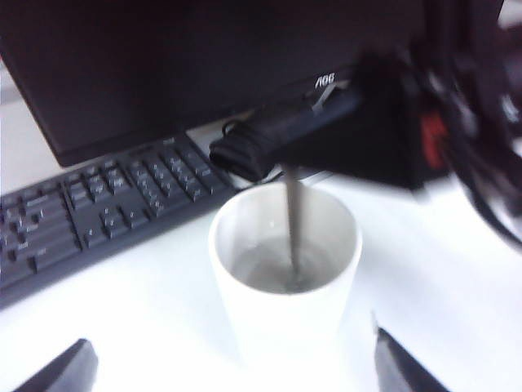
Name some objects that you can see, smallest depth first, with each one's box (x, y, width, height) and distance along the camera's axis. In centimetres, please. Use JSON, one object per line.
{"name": "white cup", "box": [209, 183, 153, 189], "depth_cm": 20.0}
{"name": "black computer monitor", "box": [0, 0, 423, 166], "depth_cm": 29.0}
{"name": "black keyboard", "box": [0, 134, 234, 175], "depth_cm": 34.7}

